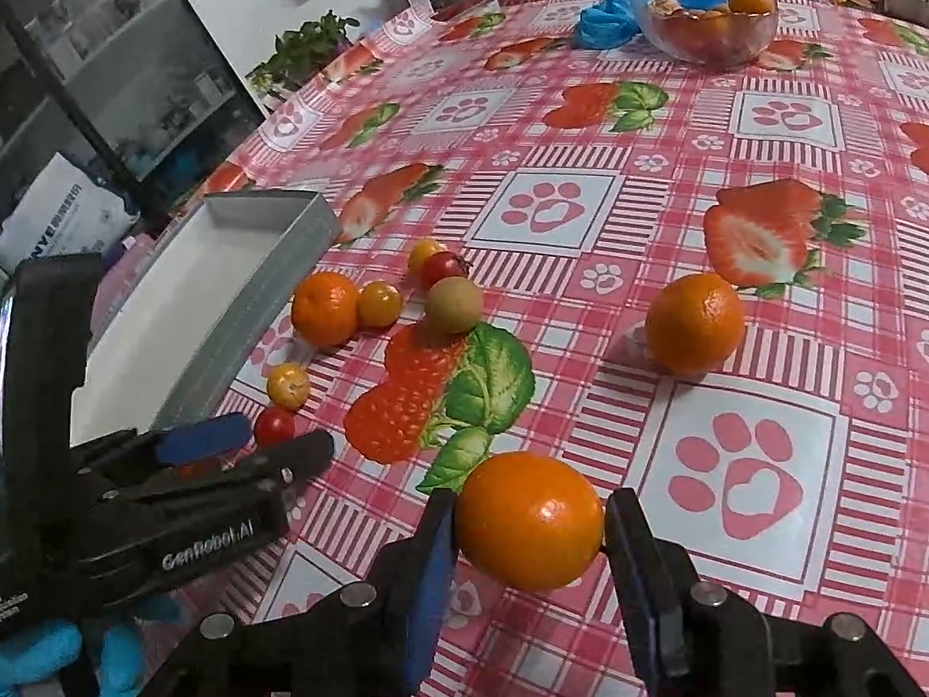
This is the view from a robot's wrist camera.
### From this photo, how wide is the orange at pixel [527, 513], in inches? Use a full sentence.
The orange at pixel [527, 513] has a width of 1.3 in.

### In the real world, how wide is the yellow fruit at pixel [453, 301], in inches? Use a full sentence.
In reality, the yellow fruit at pixel [453, 301] is 1.0 in wide.

